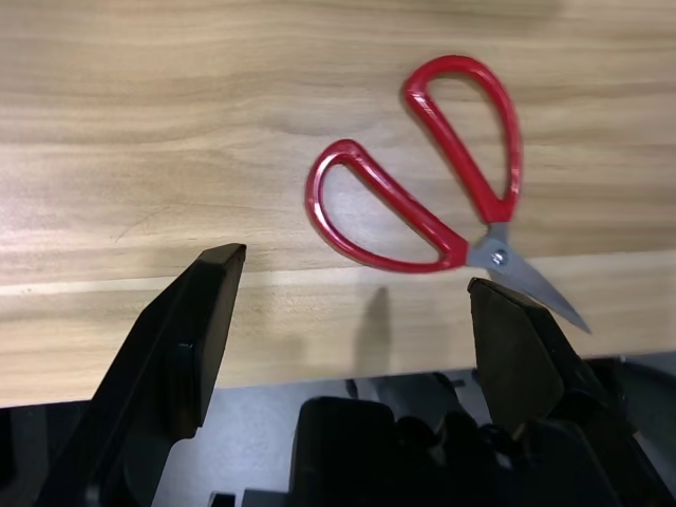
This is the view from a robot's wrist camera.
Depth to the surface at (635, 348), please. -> About 201 mm from the camera.
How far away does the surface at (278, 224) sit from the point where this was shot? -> Looks like 192 mm.
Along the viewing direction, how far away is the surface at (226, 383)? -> Roughly 191 mm from the viewpoint.
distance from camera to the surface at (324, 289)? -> 193 mm from the camera.
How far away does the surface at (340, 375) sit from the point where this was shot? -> The depth is 194 mm.
